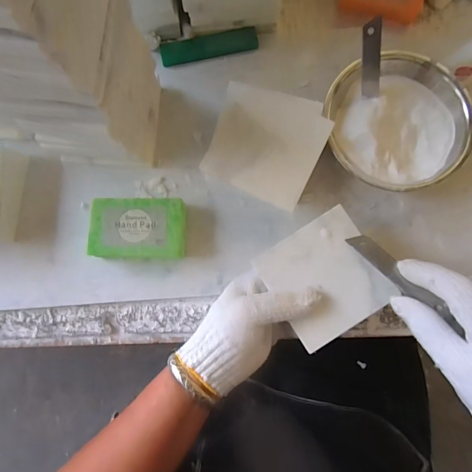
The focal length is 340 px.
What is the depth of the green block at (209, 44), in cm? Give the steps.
Edge pixels: (160, 55), (257, 36)
Physical size ≈ 11.7 cm
Size in pixels = √((257 - 160)² + (55 - 36)²) = 99 px
Depth = focal length · physical size / size in pixels = 340 · 11.7 / 99 = 40.2 cm
